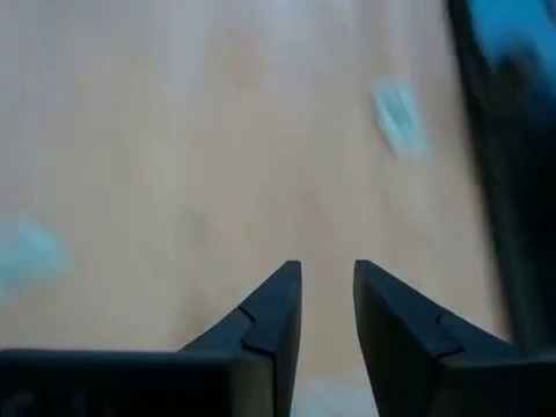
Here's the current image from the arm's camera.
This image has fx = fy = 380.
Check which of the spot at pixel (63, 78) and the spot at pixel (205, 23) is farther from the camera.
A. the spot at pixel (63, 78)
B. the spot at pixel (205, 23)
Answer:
B.
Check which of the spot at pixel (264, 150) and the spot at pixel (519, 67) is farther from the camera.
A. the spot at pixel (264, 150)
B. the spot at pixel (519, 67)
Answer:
B.
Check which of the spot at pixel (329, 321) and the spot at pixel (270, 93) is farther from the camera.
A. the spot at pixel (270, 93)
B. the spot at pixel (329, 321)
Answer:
A.
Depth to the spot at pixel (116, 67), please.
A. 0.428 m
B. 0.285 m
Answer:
B.
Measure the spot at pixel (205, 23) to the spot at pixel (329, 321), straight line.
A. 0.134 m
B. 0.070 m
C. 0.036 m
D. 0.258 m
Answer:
D.
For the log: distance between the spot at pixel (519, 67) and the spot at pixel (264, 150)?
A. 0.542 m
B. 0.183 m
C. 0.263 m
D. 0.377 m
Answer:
C.
